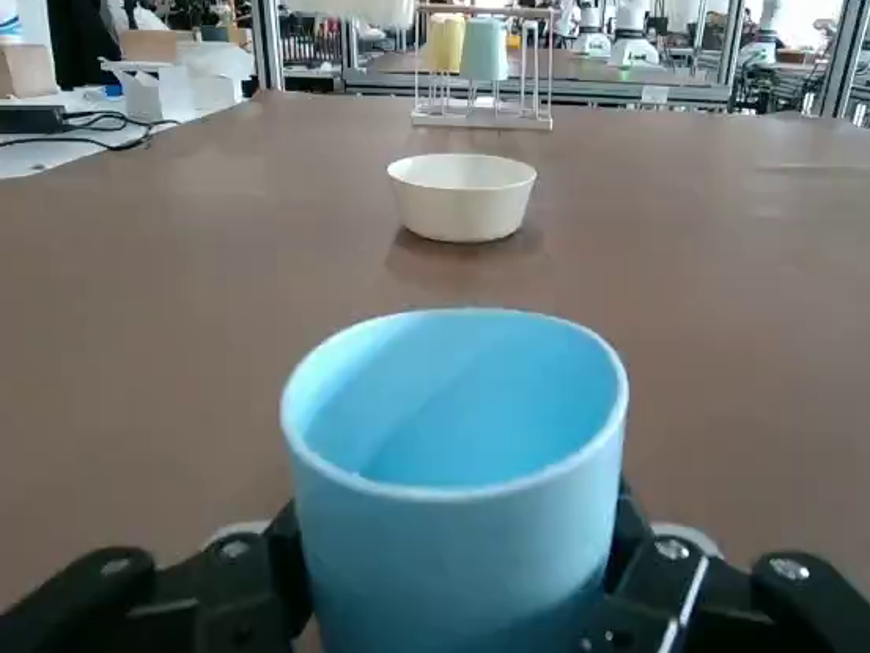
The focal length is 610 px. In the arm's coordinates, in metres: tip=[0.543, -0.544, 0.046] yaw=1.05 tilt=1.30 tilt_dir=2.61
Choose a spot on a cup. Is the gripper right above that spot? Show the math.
Cup: pixel (458, 466)
Where the gripper would land: (472, 614)
Offset right in the image ≈ -0.004 m
Offset up in the image ≈ 0.007 m
Image right, in the arm's axes = (cos(yaw), sin(yaw)) = (cos(1.05), sin(1.05)) = (0.498, 0.867)
Image up, in the arm's axes = (-sin(yaw), cos(yaw)) = (-0.867, 0.498)
Move = offset right × image right + offset up × image up = -0.004 × (0.498, 0.867) + 0.007 × (-0.867, 0.498) = (-0.008, 0.000) m
Goal = tip + move = (0.543, -0.544) + (-0.008, 0.000) = (0.535, -0.544) m
Distance to move = √((-0.008)² + 0.000²) = 0.008 m
Lined up (within 0.02 m)? 0.008 < 0.02, so yes
